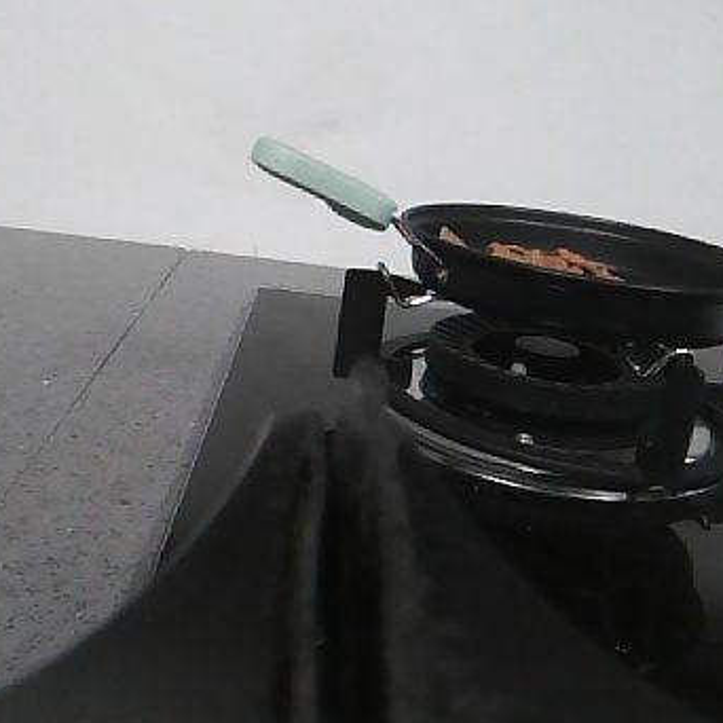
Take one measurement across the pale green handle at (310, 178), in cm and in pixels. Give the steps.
Physical span ≈ 6.6 cm
Edges: (251, 149), (395, 220)
Apparent span = √((395 - 251)² + (220 - 149)²) = 161 px
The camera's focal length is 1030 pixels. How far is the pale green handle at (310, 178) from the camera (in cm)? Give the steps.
Distance = focal length · physical span / apparent span = 1030 · 6.6 / 161 = 42.2 cm
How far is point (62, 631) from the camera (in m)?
0.296
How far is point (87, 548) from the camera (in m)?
0.341
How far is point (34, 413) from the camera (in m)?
0.443
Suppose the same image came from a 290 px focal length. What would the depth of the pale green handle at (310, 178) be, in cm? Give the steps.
Distance = focal length · physical span / apparent span = 290 · 6.6 / 161 = 11.9 cm
